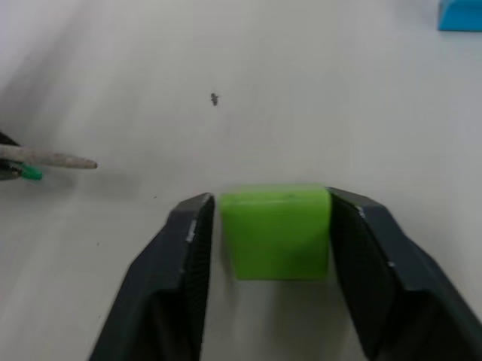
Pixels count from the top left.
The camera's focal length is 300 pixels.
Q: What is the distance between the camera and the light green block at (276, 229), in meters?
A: About 0.084 m
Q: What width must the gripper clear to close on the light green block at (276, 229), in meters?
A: About 0.030 m
